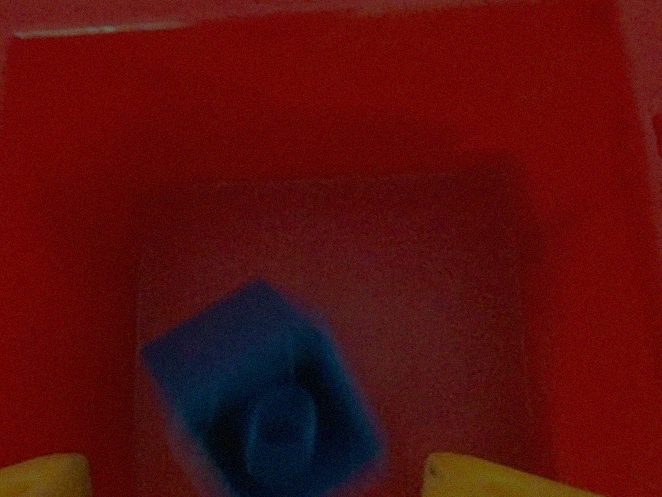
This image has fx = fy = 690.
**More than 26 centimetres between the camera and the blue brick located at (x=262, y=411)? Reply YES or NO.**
NO

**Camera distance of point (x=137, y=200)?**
About 17.9 centimetres

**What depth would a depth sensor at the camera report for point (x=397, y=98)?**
About 14.2 centimetres

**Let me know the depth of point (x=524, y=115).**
About 14.8 centimetres

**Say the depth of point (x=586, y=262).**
About 13.3 centimetres

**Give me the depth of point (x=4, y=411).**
About 10.8 centimetres

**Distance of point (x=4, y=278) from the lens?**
About 10.9 centimetres

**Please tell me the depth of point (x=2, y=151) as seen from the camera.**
About 11.0 centimetres

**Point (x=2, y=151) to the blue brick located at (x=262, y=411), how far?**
About 6.3 centimetres

